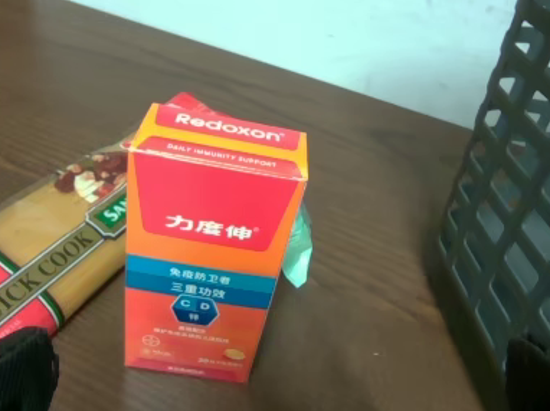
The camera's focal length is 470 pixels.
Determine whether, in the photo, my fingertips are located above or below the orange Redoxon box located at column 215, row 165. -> below
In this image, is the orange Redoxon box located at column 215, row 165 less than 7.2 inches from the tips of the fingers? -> yep
